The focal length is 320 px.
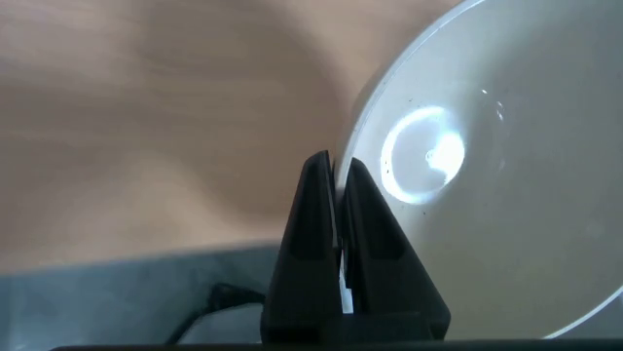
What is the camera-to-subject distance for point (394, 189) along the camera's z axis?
165 mm

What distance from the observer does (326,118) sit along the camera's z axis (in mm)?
217

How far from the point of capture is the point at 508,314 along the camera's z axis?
146mm

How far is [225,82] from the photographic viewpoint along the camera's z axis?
19.2cm

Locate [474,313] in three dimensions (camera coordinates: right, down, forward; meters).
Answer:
(0.079, 0.064, 0.149)

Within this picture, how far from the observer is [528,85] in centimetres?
14.7

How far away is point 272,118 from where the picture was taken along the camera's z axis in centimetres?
20.0

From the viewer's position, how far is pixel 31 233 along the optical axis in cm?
13.7

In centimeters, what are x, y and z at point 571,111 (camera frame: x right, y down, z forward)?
(12.3, -3.2, 14.5)

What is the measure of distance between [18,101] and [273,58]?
131mm

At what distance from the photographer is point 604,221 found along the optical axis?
14.3 cm

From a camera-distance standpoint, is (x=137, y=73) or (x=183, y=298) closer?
(x=137, y=73)

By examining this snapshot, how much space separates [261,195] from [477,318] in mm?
130

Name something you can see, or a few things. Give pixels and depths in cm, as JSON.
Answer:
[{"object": "large bowl", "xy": [487, 175], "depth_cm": 16.8}]

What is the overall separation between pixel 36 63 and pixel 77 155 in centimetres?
4.8

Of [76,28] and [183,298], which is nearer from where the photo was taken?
[76,28]

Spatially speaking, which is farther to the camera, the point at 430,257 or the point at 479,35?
the point at 430,257

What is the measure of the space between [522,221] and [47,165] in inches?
9.20
